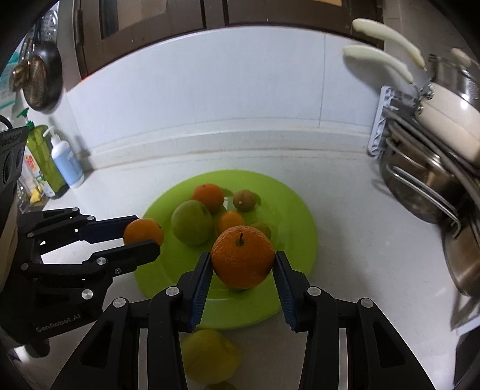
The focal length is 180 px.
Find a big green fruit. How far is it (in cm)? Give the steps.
Location: (192, 222)
Edge pixels: (181, 203), (202, 243)
Apparent span = √((202 − 181)² + (243 − 203)²) = 45 px
Real span ≈ 4.9 cm
Depth = focal length × real span ÷ apparent span = 180 × 4.9 ÷ 45 = 19.6 cm
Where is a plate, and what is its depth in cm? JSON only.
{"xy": [229, 309], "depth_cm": 15.0}
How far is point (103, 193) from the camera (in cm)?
30.9
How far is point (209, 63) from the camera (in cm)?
24.7
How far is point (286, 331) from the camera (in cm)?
14.1
